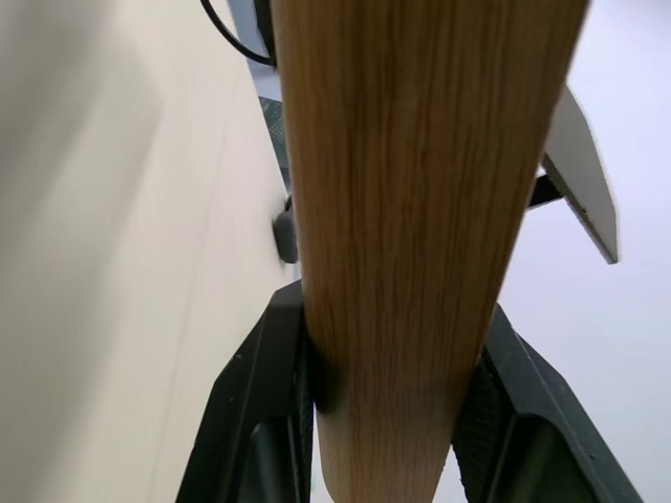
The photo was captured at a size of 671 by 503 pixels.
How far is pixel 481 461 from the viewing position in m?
0.07

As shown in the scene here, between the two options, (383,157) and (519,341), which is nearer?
(383,157)

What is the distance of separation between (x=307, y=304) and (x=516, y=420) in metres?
0.04

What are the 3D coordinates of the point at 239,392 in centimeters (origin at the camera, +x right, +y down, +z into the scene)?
(-1.3, 2.1, 6.1)

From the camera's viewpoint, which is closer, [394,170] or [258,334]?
[394,170]

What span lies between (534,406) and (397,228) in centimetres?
3.2

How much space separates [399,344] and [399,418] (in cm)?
1.9

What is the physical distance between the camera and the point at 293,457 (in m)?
0.06

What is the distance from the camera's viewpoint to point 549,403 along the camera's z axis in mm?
58

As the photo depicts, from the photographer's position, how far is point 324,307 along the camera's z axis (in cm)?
6.2

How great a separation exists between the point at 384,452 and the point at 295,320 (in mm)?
32

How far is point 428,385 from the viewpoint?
67 millimetres

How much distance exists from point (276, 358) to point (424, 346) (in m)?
0.02

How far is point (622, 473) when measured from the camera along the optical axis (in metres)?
0.05

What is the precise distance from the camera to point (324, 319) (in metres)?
0.06

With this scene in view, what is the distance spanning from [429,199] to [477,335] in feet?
0.08

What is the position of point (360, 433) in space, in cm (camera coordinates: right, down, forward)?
(0.6, 3.4, 7.7)

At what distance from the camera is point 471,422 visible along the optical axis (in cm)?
7.0

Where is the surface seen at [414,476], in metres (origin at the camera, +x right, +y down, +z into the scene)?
(0.018, 0.049, 0.089)

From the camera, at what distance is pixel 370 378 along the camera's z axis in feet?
0.22
